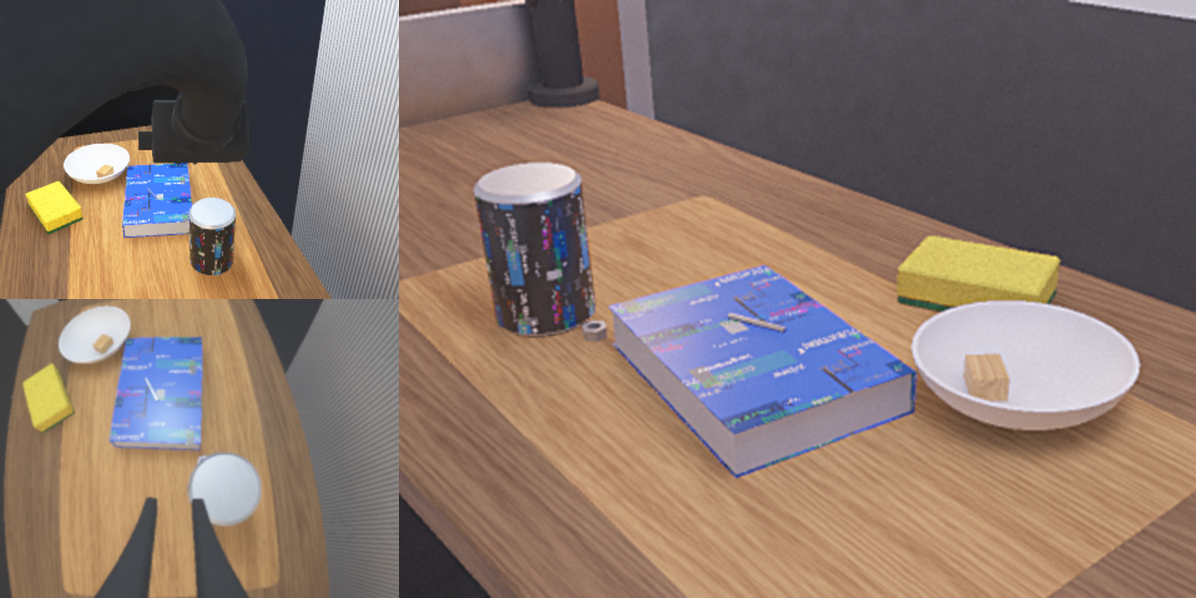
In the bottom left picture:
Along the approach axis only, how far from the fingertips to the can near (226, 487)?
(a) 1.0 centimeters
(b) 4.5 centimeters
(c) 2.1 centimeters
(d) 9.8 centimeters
(d) 9.8 centimeters
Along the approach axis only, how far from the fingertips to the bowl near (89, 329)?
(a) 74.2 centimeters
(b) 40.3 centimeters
(b) 40.3 centimeters
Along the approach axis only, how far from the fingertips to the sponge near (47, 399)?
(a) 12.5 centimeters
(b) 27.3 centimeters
(b) 27.3 centimeters
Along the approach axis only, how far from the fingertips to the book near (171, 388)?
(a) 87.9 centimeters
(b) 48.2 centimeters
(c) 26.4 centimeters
(c) 26.4 centimeters
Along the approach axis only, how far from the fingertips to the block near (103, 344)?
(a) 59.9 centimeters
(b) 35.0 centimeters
(b) 35.0 centimeters
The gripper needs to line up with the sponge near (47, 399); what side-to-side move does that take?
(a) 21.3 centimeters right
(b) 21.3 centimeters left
(b) 21.3 centimeters left
